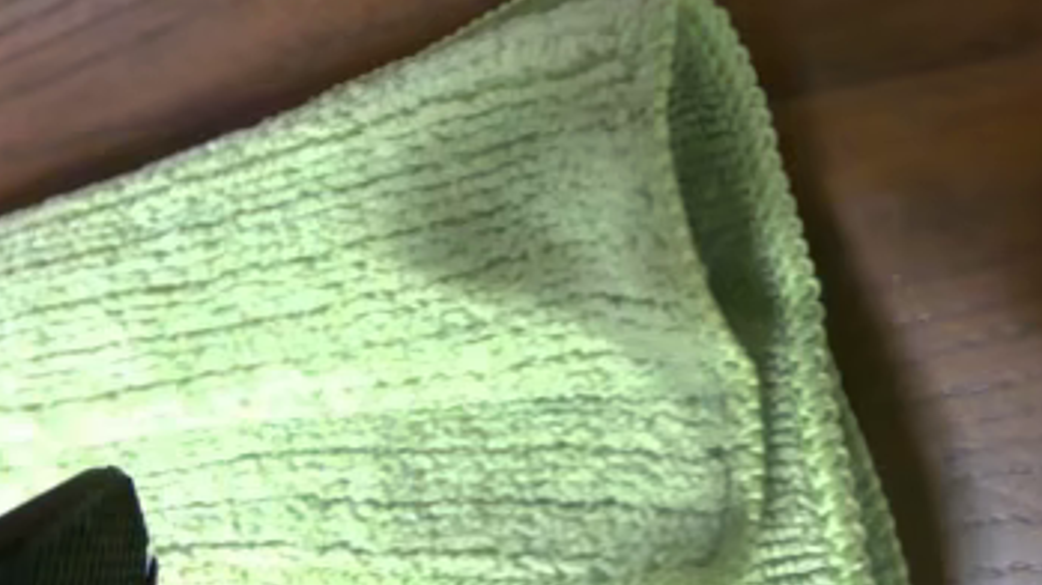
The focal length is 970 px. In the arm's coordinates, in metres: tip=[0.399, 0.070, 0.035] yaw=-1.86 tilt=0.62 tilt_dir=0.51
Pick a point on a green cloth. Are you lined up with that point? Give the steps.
Green cloth: at (422, 329)
Where the gripper would land if lowered straight down: (719, 454)
Error right in the picture ≈ -0.045 m
Error up in the picture ≈ 0.013 m
Picture right, in the arm's axes = (cos(yaw), sin(yaw)) = (cos(-1.86), sin(-1.86)) = (-0.285, -0.958)
Picture up, in the arm's axes = (-sin(yaw), cos(yaw)) = (0.958, -0.285)
Move = error right · picture right + error up · picture up = -0.045 · (-0.285, -0.958) + 0.013 · (0.958, -0.285) = (0.025, 0.039) m
New position = tip + move = (0.399, 0.070) + (0.025, 0.039) = (0.424, 0.109) m
Distance to move = √(0.025² + 0.039²) = 0.046 m
Lined up (within 0.02 m)? 0.046 ≥ 0.02, so no
